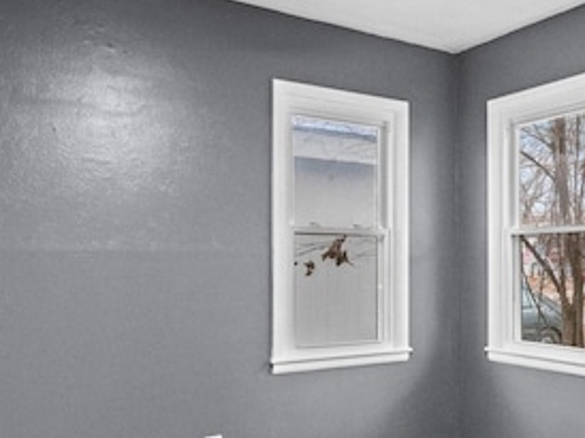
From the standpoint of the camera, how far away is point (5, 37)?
3.46 m

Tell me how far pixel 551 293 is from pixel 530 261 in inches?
9.3

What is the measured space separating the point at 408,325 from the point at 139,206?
1686 mm

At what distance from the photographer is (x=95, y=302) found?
3.53m

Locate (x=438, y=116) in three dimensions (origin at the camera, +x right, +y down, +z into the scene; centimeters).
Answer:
(91, -63, 449)

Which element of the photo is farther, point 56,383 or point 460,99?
point 460,99

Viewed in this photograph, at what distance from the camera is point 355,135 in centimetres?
433

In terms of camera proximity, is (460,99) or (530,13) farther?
(460,99)

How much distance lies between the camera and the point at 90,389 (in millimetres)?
3498

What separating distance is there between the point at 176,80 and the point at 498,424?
257 cm

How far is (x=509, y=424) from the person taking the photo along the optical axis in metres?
4.04

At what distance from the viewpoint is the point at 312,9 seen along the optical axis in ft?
13.1

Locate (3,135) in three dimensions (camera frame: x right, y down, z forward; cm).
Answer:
(-118, -34, 342)

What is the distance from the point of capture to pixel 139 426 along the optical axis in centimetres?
358

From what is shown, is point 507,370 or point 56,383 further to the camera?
point 507,370

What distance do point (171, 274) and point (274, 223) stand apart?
1.93 ft

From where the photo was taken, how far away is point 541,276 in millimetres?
3998

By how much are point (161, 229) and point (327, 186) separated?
39.6 inches

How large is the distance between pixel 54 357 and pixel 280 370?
1.08 m

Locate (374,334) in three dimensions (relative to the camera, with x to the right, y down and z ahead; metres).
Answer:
(0.50, 0.69, 4.33)

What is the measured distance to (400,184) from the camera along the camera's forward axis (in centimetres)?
434
